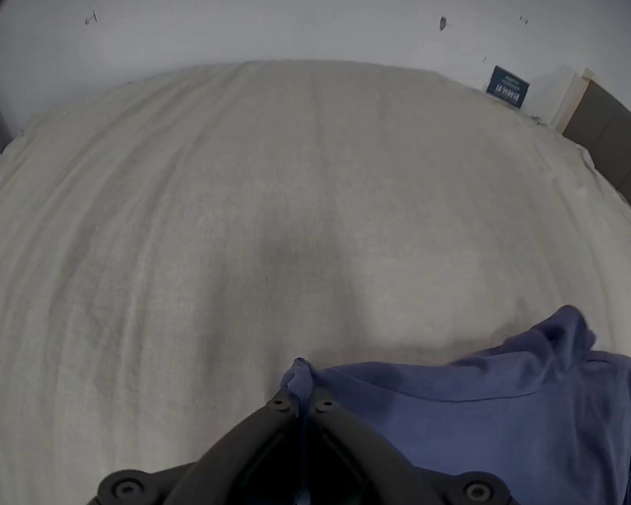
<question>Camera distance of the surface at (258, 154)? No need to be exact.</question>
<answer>22 cm</answer>
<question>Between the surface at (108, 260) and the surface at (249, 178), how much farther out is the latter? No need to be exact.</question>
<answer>6 cm</answer>
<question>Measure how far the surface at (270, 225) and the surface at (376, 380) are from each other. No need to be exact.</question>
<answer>12 cm</answer>
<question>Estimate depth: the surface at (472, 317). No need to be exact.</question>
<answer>15 cm</answer>
